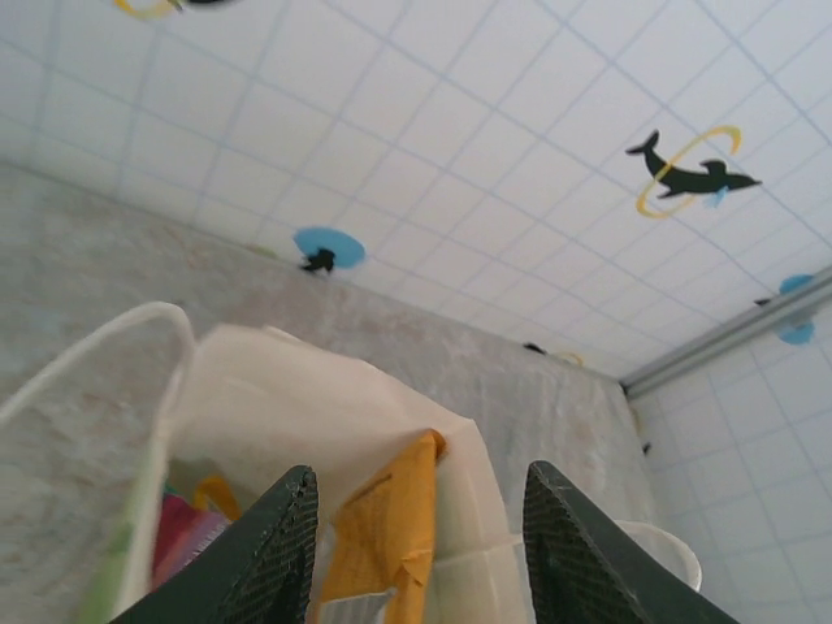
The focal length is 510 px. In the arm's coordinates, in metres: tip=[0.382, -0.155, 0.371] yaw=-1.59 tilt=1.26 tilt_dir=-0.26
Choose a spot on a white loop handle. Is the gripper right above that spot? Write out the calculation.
White loop handle: pixel (27, 393)
Going straight down, the gripper lands: below the image
Error right in the image ≈ -0.107 m
Error up in the image ≈ 0.166 m
Image right, in the arm's axes = (cos(yaw), sin(yaw)) = (cos(-1.59), sin(-1.59)) = (-0.019, -1.000)
Image up, in the arm's axes = (-sin(yaw), cos(yaw)) = (1.000, -0.019)
Move = error right · image right + error up · image up = -0.107 · (-0.019, -1.000) + 0.166 · (1.000, -0.019) = (0.168, 0.104) m
New position = tip + move = (0.382, -0.155) + (0.168, 0.104) = (0.550, -0.051) m
Distance to move = √(0.168² + 0.104²) = 0.198 m
Lined up (within 0.02 m)? 0.198 ≥ 0.02, so no
